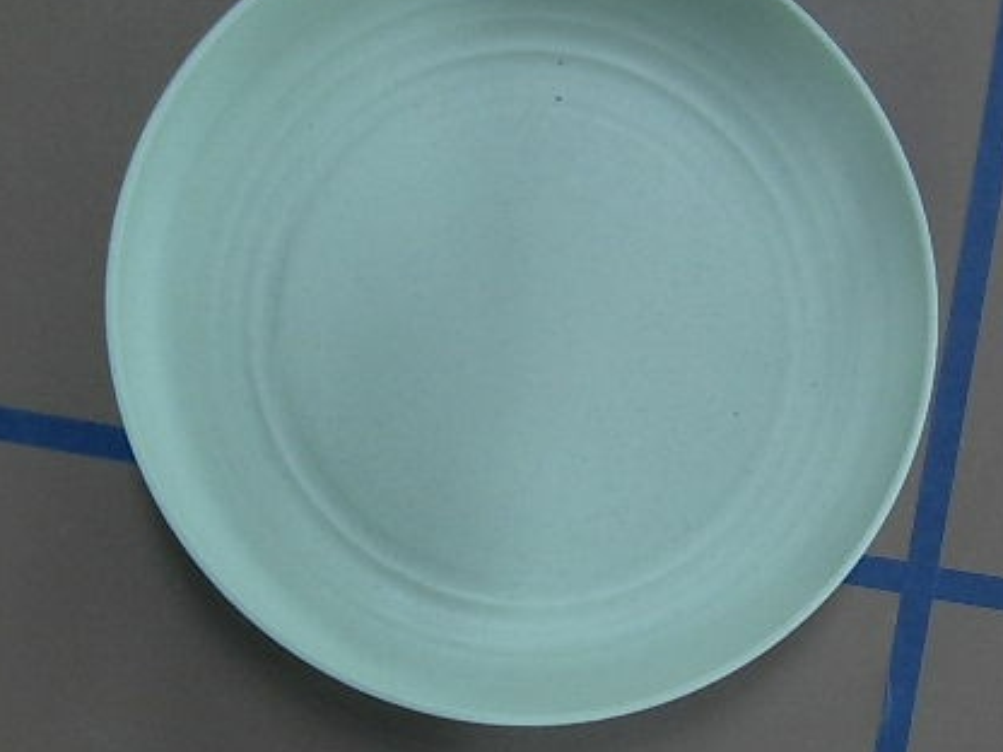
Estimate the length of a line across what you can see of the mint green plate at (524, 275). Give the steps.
Real span: about 22.3 cm
Opposite edges: (112, 345), (931, 345)
Span in the image = 931 - 112 = 819 px
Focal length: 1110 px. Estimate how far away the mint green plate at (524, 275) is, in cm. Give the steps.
Distance = focal length * real span / span in the image = 1110 * 22.3 / 819 = 30.2 cm
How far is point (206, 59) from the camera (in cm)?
30.0
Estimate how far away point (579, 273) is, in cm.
32.3
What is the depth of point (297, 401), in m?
0.32
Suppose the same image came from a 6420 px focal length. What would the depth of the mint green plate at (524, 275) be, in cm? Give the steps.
Distance = focal length * real span / span in the image = 6420 * 22.3 / 819 = 174.8 cm
